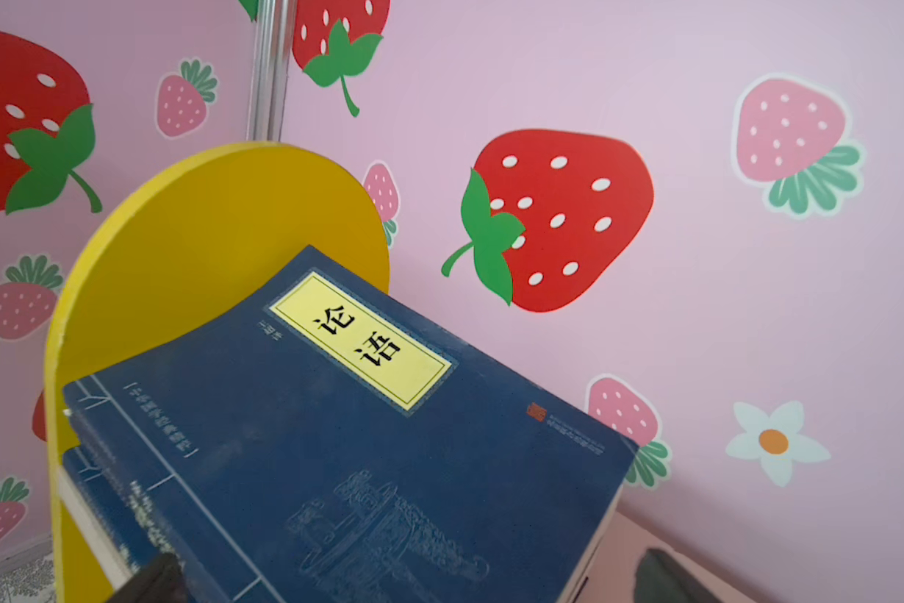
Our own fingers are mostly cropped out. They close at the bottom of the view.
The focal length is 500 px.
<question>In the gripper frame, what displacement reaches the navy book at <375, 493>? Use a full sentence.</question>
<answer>In the gripper's frame, the offset from the fingertips to the navy book at <375, 493> is 0.010 meters to the left, 0.046 meters down and 0.064 meters forward.</answer>
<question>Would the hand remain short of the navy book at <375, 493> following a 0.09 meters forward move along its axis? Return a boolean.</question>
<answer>False</answer>
